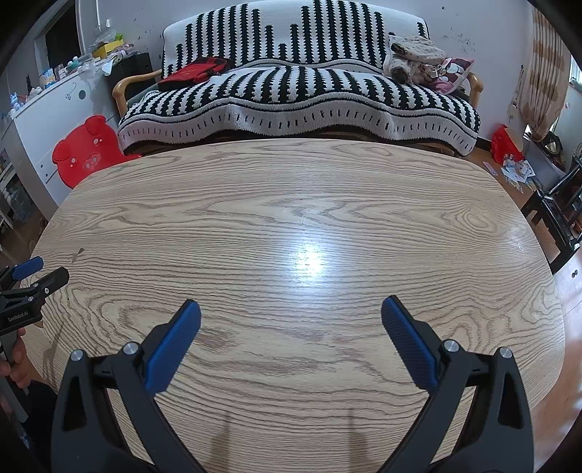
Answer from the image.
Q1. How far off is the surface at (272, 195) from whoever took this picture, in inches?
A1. 12

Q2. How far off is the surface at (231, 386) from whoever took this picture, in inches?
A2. 6

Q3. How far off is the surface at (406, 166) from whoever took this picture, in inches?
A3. 14

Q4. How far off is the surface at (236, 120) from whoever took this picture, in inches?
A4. 28

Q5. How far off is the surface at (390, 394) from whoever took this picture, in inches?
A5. 6

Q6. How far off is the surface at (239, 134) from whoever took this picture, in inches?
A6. 30

